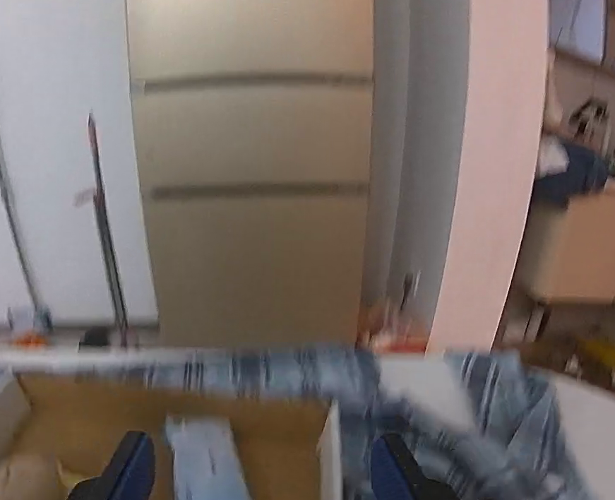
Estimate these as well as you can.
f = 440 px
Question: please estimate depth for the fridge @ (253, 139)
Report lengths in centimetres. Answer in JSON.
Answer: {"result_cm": 91.3}

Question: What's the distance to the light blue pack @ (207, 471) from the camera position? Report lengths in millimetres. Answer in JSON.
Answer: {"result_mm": 210}

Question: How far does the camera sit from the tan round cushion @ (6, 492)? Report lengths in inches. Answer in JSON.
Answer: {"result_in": 6.7}

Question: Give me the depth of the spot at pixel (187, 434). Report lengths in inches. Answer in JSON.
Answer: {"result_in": 9.1}

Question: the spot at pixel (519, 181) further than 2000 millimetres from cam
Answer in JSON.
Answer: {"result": false}

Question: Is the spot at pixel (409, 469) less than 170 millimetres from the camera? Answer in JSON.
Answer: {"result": true}

